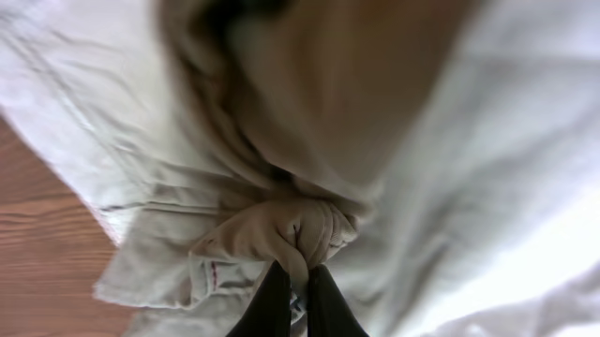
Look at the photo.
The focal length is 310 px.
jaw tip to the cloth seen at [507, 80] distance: 8 cm
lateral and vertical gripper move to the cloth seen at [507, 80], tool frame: right: 6 cm / up: 6 cm
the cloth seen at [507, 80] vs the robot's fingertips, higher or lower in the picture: higher
